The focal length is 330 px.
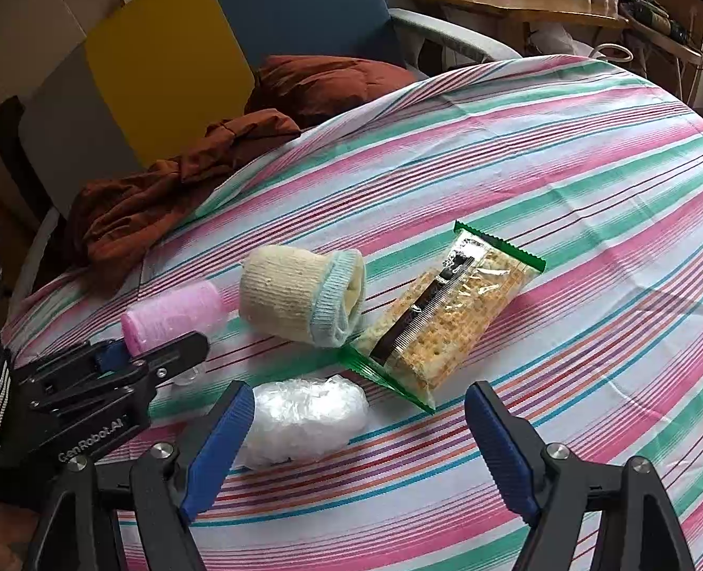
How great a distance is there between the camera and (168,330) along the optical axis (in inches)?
6.36

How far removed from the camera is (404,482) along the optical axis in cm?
13.7

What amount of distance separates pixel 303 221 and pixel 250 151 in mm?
109

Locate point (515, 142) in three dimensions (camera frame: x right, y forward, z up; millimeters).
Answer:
(143, 240, 128)

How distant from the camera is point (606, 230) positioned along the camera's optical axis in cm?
17.6

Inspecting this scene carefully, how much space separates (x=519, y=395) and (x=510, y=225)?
0.373 feet

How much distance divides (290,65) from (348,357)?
19.47 inches

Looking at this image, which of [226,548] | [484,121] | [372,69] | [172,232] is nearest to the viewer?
[226,548]

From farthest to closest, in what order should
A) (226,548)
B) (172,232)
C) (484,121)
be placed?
(172,232) → (484,121) → (226,548)

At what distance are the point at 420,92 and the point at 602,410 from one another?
31.7cm

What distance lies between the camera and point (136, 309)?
0.505 ft

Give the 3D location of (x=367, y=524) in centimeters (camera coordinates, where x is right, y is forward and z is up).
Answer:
(0.7, 12.8, -11.7)

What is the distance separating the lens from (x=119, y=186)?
26.9cm

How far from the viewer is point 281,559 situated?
124 mm

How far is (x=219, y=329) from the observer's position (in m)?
0.194

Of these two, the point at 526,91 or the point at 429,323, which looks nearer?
the point at 429,323

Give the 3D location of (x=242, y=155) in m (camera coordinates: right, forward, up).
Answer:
(-0.106, 0.285, 0.127)

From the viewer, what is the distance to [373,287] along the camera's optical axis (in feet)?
0.663

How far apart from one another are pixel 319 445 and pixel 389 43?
86.6cm

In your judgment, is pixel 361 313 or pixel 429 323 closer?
pixel 429 323

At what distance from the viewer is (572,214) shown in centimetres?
19.0

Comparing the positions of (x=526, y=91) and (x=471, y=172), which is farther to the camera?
(x=526, y=91)

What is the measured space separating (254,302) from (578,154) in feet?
0.934
